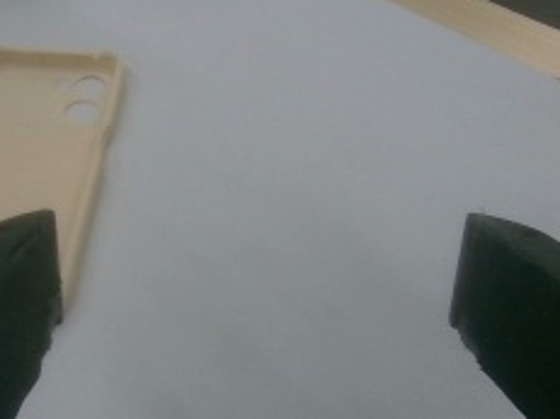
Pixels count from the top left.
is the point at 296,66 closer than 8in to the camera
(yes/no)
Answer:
No
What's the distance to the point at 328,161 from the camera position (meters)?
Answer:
0.267m
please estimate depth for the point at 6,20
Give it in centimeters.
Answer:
30.8cm
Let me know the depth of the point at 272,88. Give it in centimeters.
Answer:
29.8cm
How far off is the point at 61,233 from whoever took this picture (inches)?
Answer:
8.6in
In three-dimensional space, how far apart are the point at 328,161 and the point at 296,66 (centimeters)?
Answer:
7.7cm
